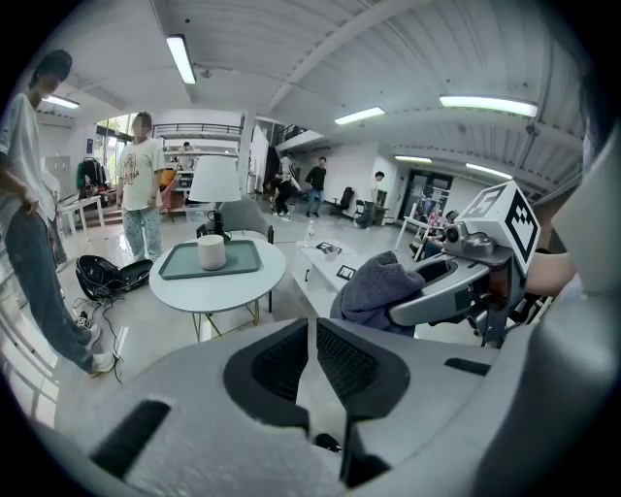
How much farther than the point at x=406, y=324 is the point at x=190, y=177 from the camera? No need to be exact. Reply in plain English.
Around 2.50 m, I think.
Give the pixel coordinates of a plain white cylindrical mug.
x=212, y=251
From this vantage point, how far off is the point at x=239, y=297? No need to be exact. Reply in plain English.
Approximately 0.35 m.
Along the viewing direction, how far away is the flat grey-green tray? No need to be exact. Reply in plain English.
Roughly 0.50 m.
